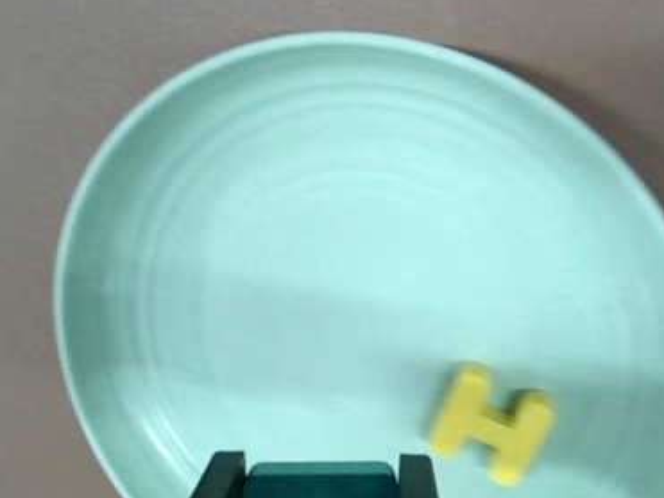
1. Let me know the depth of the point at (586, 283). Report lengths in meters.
0.192 m
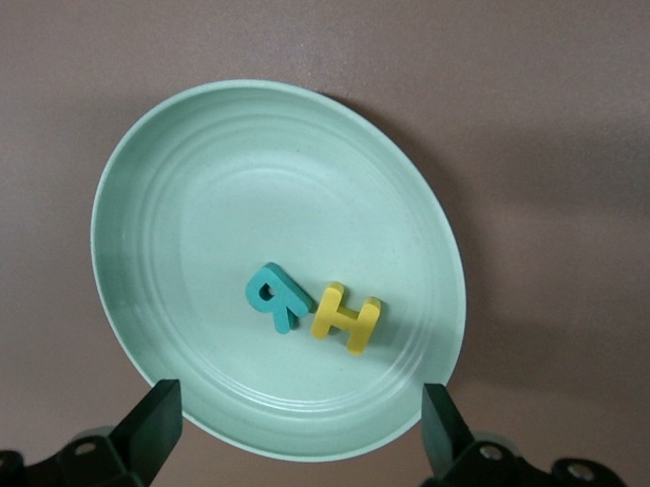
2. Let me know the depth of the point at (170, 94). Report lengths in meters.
0.215 m
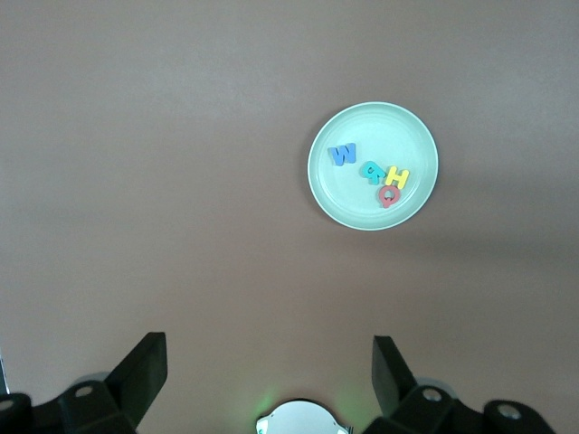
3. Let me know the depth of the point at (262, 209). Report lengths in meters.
0.609 m
